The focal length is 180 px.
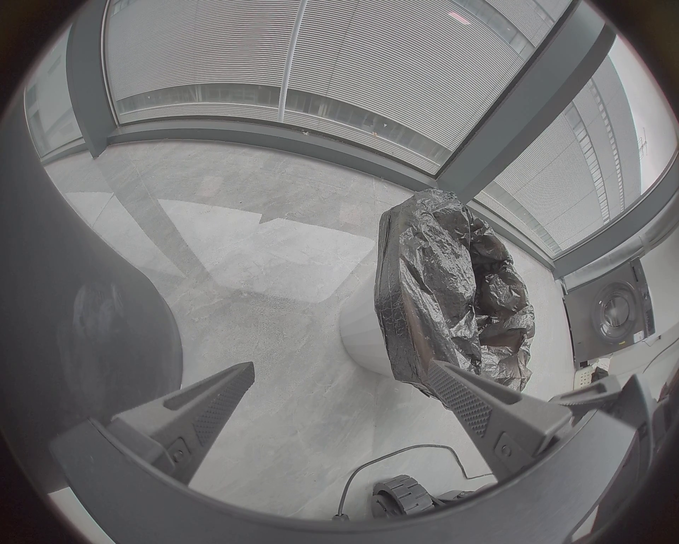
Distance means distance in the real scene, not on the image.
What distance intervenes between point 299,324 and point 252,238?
0.650ft

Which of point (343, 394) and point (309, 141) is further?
point (309, 141)

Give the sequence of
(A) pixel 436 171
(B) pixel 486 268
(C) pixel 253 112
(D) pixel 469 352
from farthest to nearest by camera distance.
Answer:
(A) pixel 436 171 > (C) pixel 253 112 > (B) pixel 486 268 > (D) pixel 469 352

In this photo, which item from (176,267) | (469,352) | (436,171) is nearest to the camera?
(469,352)

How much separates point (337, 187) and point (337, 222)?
0.409 feet

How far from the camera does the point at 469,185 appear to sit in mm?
448

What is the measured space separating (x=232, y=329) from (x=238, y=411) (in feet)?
0.434

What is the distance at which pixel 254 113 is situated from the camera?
0.434 m

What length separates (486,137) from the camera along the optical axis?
0.353m

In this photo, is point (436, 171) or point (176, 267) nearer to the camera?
point (176, 267)

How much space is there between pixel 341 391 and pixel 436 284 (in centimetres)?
26.9

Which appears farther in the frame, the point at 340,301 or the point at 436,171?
the point at 436,171

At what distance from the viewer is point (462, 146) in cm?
45.4

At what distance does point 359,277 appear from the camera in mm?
396

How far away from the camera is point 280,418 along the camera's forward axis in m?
0.231

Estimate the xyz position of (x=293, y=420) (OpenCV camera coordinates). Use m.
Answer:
(-0.075, 0.232, 0.235)

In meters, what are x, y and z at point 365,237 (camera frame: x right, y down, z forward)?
(0.058, -0.086, 0.443)

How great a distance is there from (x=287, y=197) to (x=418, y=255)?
39.8cm

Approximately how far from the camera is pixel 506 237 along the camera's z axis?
2.510 feet

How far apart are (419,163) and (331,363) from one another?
72.0 centimetres

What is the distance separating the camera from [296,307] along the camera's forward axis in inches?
12.80

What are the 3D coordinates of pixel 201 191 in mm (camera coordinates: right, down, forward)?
(-330, -190, 343)

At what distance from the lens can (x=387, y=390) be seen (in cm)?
29.0
